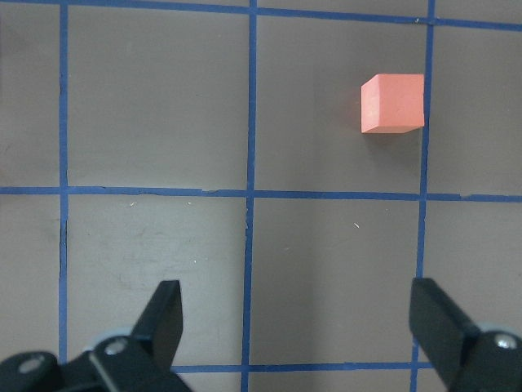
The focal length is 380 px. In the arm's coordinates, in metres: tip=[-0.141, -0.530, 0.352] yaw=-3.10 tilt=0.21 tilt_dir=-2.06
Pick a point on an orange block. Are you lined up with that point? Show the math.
Orange block: at (392, 97)
Where the gripper would land: (254, 217)
Gap right in the image ≈ 0.164 m
Gap up in the image ≈ 0.146 m
Image right, in the arm's axes = (cos(yaw), sin(yaw)) = (cos(-3.10), sin(-3.10)) = (-0.999, -0.042)
Image up, in the arm's axes = (-sin(yaw), cos(yaw)) = (0.042, -0.999)
Move = gap right × image right + gap up × image up = 0.164 × (-0.999, -0.042) + 0.146 × (0.042, -0.999) = (-0.158, -0.153) m
New position = tip + move = (-0.141, -0.530) + (-0.158, -0.153) = (-0.299, -0.683) m
Distance to move = √((-0.158)² + (-0.153)²) = 0.220 m
Lined up (within 0.02 m)? 0.220 ≥ 0.02, so no
